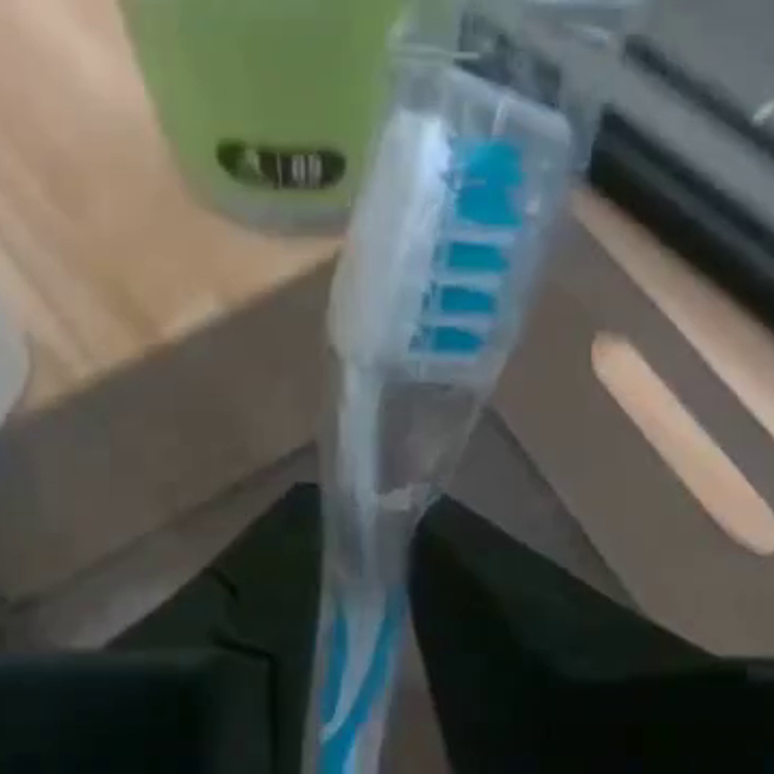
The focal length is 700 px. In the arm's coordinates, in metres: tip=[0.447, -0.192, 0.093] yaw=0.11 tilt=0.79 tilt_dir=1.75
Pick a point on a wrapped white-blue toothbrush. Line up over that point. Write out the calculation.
Wrapped white-blue toothbrush: pixel (422, 237)
Where the gripper would land: (372, 597)
Gap right in the image ~ 0.006 m
Gap up in the image ~ 0.025 m
Image right, in the arm's axes = (cos(yaw), sin(yaw)) = (cos(0.11), sin(0.11)) = (0.994, 0.110)
Image up, in the arm's axes = (-sin(yaw), cos(yaw)) = (-0.110, 0.994)
Move = gap right * image right + gap up * image up = 0.006 * (0.994, 0.110) + 0.025 * (-0.110, 0.994) = (0.003, 0.026) m
Target = tip + move = (0.447, -0.192) + (0.003, 0.026) = (0.450, -0.166) m
Length of the move = sqrt(0.003**2 + 0.026**2) = 0.026 m
Already lined up (within 0.02 m)? 0.026 >= 0.02, so no
